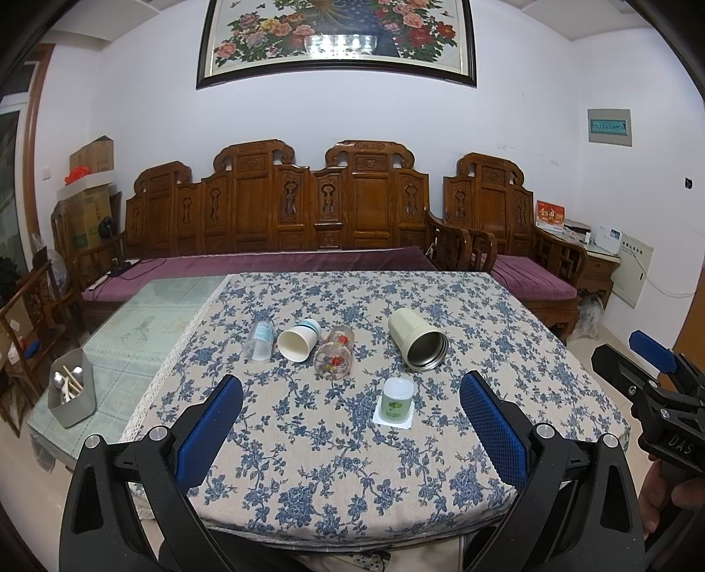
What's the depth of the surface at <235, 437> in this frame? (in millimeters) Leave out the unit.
357
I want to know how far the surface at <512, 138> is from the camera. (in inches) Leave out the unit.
53.8
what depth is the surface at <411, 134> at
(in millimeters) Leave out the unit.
1394
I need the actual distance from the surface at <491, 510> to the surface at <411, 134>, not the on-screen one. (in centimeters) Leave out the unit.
172.9
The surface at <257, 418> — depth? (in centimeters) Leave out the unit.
39.5
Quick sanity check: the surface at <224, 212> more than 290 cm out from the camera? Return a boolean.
false
